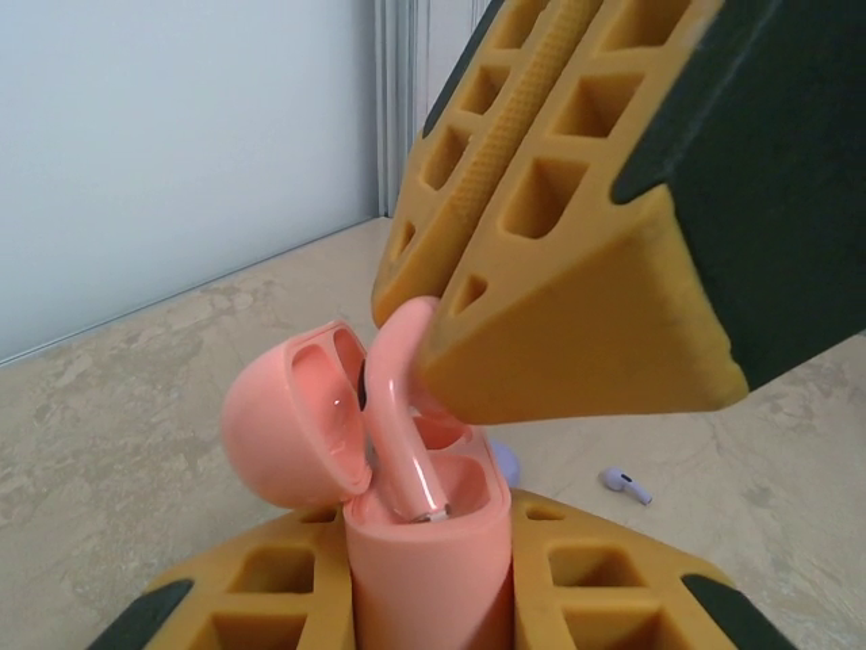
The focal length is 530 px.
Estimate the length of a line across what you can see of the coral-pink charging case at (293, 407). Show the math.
Physical size: about 2.1 cm
Endpoints: (290, 339), (299, 505)
Size in the image = sqrt((299 - 290)^2 + (505 - 339)^2) = 166 px
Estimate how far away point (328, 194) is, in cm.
88.5
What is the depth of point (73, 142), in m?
0.550
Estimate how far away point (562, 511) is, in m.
0.077
